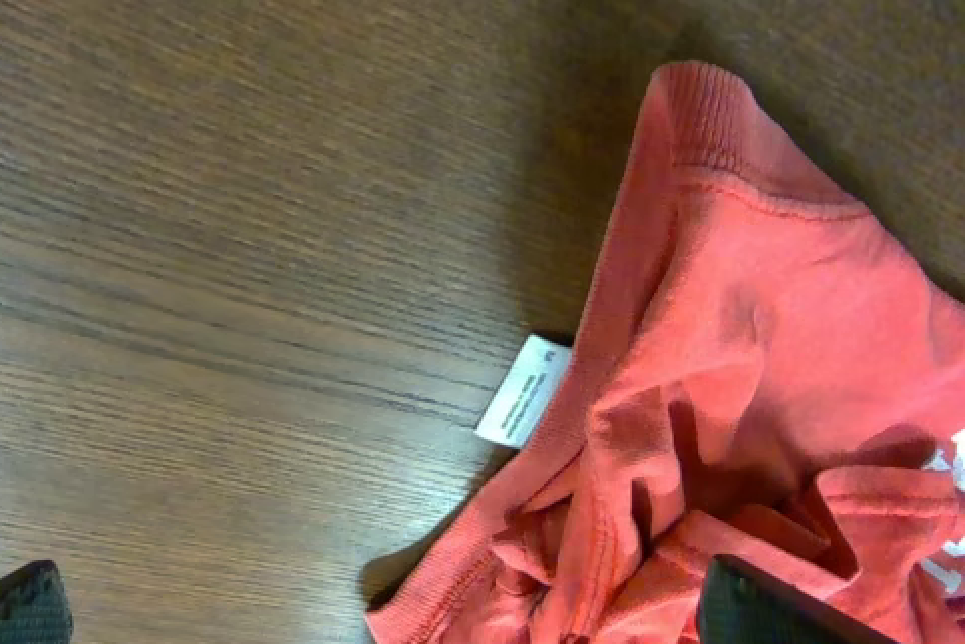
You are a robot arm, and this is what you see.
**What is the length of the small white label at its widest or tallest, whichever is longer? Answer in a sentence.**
I'd say 1.3 inches.

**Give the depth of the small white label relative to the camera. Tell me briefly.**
Maybe 7.2 inches.

